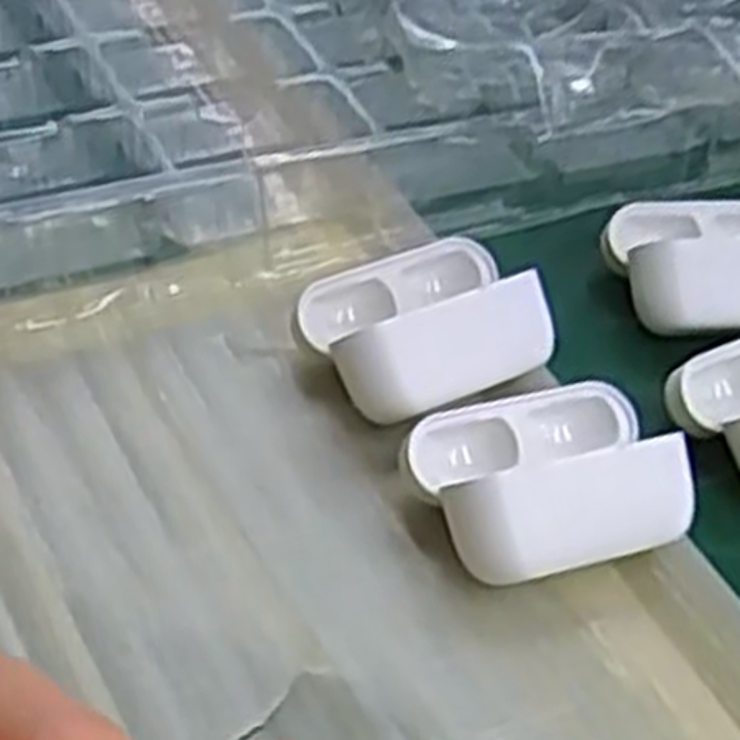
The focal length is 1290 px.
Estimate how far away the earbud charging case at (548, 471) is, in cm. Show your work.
Opposite edges: (419, 492), (682, 434)
True span ≈ 6.8 cm
Span in the image = √((682 - 419)² + (492 - 434)²) = 269 px
Depth = focal length · true span / span in the image = 1290 · 6.8 / 269 = 32.6 cm
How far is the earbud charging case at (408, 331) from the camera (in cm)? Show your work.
Opposite edges: (311, 348), (538, 273)
True span ≈ 6.8 cm
Span in the image = √((538 - 311)² + (348 - 273)²) = 239 px
Depth = focal length · true span / span in the image = 1290 · 6.8 / 239 = 36.7 cm
